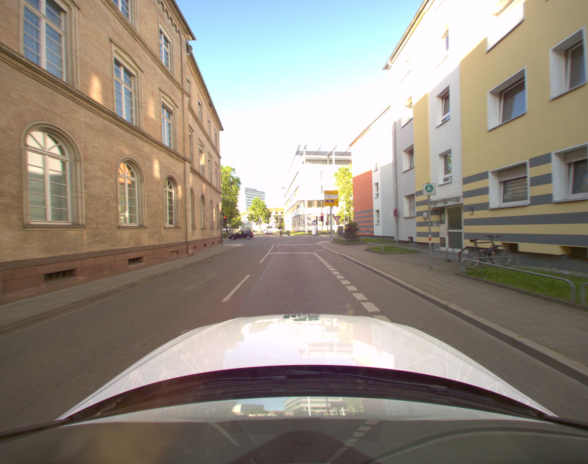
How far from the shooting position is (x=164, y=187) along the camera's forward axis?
37.9 ft

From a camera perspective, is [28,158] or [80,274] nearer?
[28,158]

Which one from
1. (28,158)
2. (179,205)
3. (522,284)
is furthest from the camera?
(179,205)

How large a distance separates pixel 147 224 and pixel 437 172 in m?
13.8

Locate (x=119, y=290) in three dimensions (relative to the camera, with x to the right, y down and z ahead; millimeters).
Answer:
(-5057, 1672, 6581)

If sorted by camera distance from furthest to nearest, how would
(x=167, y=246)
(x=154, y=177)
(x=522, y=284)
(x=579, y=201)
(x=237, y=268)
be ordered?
(x=167, y=246) → (x=154, y=177) → (x=237, y=268) → (x=579, y=201) → (x=522, y=284)

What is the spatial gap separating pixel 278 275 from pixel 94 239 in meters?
6.33

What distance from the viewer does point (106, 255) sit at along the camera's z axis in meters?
8.03

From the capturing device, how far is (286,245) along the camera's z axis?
2138 cm

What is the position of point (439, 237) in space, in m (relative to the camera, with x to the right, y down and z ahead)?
(7.39, 0.27, 11.11)

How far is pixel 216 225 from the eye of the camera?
77.0 feet

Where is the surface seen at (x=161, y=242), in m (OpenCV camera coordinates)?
(-6.63, 0.52, 11.32)

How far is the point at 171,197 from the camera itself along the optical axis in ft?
42.1

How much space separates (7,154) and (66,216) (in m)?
2.20

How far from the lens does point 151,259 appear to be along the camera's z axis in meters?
10.4

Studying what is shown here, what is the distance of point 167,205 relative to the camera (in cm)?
1228

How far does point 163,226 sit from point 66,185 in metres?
4.55

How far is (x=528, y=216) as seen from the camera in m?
6.58

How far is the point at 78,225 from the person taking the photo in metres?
7.05

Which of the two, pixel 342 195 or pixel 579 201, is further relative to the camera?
pixel 342 195

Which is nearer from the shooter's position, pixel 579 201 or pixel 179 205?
pixel 579 201

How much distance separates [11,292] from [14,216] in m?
1.80

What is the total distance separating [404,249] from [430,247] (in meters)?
1.28
